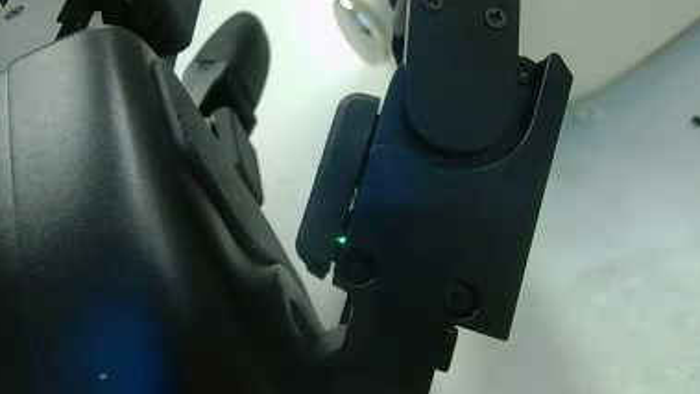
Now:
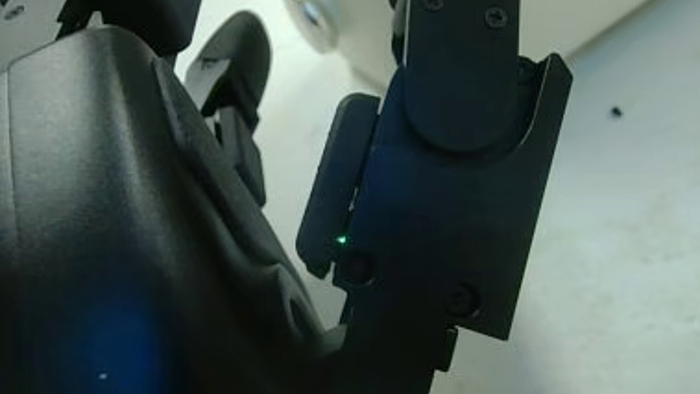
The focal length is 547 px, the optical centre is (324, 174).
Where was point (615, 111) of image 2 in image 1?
[696, 120]
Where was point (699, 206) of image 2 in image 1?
out of view
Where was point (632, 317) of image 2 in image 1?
out of view
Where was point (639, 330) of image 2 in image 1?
out of view
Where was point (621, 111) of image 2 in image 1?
out of view
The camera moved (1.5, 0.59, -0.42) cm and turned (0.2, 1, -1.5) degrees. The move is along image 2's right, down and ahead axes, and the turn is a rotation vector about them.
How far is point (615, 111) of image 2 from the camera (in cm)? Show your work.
Match in image 1: (696, 120)
Lens distortion: small
Without the rotation = (696, 120) rotated by (-0.2, -1, 1.5) degrees = (683, 132)
Parallax in x = 683 - 615 = 68 px
Pixels from centre = 683 - 324 = 359 px
Depth = (focal length · move right - pixels from centre · move ahead) / parallax = (547 · 1.5 - 359 · (-0.42)) / 68 = (820.5 - (-150.78)) / 68 = 971.28 / 68 = 14.3 cm
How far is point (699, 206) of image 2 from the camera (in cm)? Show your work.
Match in image 1: out of view, so can't triangulate
Depth ≈ 11.9 cm
